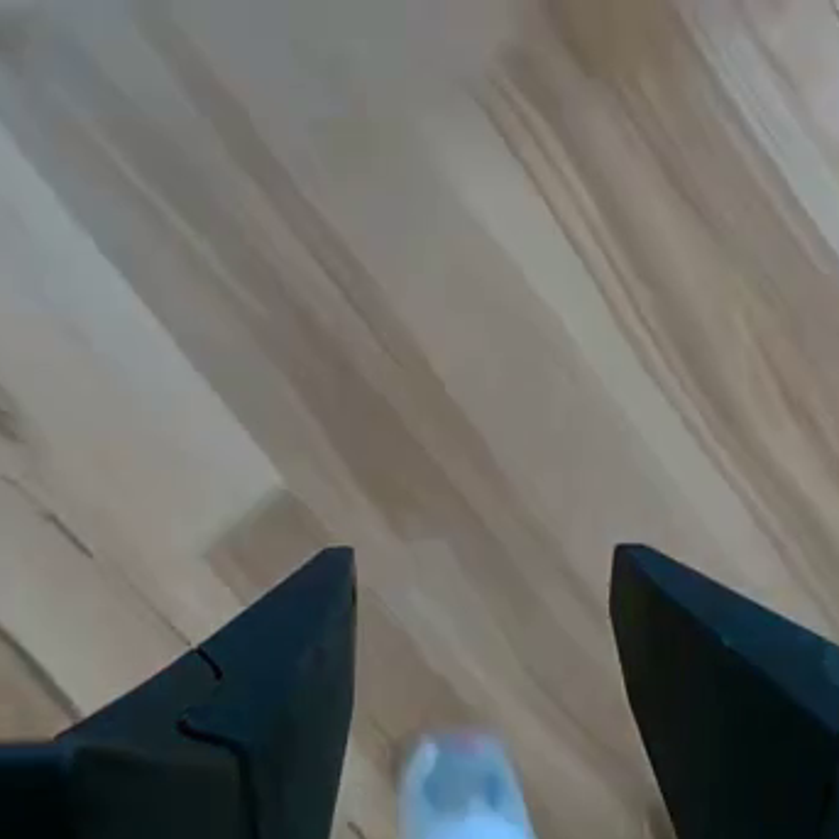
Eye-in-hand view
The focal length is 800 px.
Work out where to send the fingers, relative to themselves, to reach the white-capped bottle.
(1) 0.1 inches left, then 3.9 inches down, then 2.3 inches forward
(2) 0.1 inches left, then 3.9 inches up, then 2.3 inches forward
(1) 0.1 inches left, then 3.9 inches down, then 2.3 inches forward
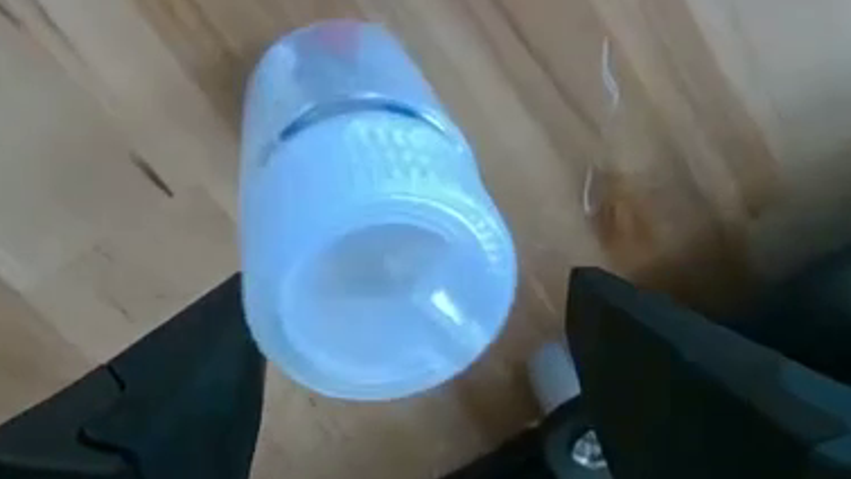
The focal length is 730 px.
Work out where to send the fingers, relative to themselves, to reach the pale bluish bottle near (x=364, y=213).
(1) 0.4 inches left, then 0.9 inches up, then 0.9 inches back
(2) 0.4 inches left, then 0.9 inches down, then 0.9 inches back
(1) 0.4 inches left, then 0.9 inches up, then 0.9 inches back
